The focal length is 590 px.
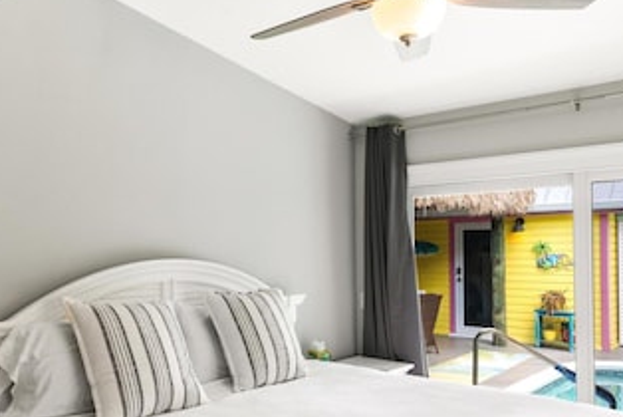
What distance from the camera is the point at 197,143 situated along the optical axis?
10.6ft

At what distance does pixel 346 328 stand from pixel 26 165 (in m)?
2.55

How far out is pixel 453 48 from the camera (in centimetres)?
315

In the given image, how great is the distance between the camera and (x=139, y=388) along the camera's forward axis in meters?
2.12

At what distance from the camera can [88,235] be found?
2650mm

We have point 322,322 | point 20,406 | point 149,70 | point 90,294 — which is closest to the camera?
point 20,406

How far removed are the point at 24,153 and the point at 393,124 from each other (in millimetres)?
2539

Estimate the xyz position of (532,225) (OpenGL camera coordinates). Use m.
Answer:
(1.36, -0.12, -3.77)

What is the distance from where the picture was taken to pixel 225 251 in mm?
3352

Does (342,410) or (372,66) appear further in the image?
(372,66)

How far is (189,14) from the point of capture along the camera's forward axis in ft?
9.88

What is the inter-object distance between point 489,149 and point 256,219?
1.52 m

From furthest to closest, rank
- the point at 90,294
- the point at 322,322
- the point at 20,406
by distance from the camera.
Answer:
the point at 322,322 → the point at 90,294 → the point at 20,406

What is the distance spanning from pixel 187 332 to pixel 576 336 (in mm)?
2244

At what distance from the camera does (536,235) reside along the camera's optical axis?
3.75m

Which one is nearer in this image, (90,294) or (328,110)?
(90,294)

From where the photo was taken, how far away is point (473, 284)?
13.5 feet

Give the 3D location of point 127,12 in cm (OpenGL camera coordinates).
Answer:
(-91, 95, -293)

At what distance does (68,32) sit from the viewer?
2.66 m

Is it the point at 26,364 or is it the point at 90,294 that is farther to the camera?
the point at 90,294

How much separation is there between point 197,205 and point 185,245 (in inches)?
9.3

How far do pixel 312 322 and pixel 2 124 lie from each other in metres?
2.32

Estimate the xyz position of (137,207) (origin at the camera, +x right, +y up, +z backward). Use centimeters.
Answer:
(-87, 0, -289)
